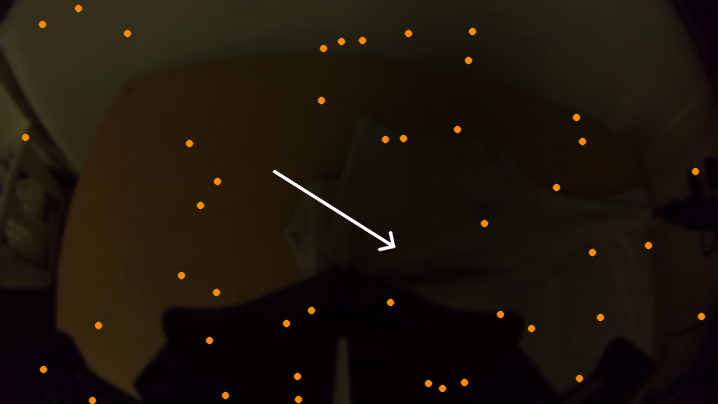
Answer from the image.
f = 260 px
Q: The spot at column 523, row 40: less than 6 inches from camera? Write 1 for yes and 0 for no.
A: 0
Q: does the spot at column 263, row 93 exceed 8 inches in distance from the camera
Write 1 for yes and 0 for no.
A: 1
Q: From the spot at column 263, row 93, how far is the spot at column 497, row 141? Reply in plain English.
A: Around 10 inches.
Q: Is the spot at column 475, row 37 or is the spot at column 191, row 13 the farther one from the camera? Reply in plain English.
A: It's the spot at column 475, row 37.
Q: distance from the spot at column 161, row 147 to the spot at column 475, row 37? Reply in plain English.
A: Best guess: 16 inches.
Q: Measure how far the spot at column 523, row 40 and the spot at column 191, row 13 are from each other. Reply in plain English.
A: About 17 inches.
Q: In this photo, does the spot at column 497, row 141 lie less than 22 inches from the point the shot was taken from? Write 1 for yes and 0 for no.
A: 1
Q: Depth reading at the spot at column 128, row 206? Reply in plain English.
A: Maybe 7 inches.
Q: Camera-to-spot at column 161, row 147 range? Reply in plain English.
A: Approximately 8 inches.
